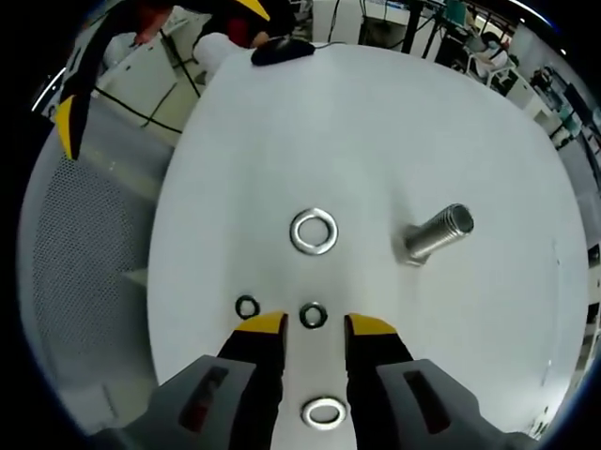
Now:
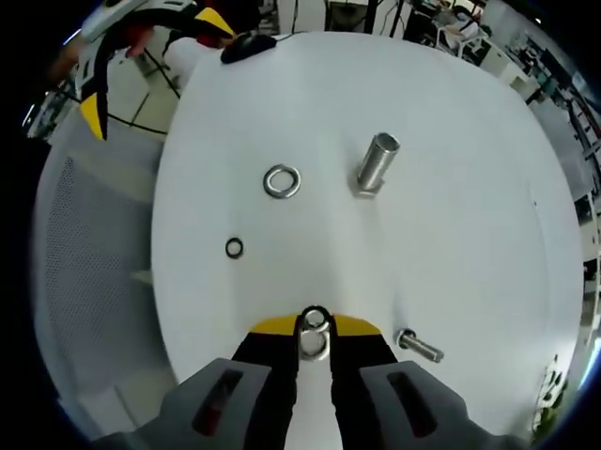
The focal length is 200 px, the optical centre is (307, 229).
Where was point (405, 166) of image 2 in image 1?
hidden
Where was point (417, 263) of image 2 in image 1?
[446, 339]
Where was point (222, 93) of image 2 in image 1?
[248, 100]
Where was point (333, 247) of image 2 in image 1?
hidden
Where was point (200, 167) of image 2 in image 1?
[212, 192]
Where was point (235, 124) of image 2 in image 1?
[260, 142]
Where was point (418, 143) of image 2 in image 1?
[466, 197]
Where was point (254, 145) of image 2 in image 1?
[281, 176]
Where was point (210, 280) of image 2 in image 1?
[214, 337]
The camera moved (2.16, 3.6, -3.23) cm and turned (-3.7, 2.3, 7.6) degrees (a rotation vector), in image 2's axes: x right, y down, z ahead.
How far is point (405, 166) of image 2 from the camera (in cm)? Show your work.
Match in image 1: hidden, so can't triangulate
Depth: about 18.1 cm
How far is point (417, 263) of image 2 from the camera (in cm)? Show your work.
Match in image 1: (446, 339)
Lens distortion: too large to triangulate
Depth: about 15.6 cm
